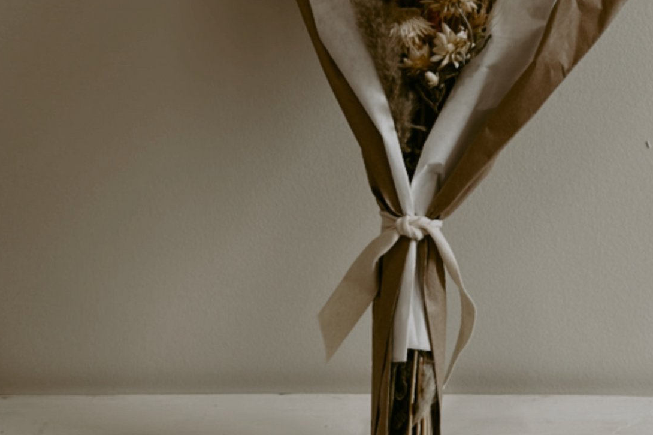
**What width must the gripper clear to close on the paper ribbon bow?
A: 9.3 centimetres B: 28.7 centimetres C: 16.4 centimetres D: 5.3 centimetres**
A

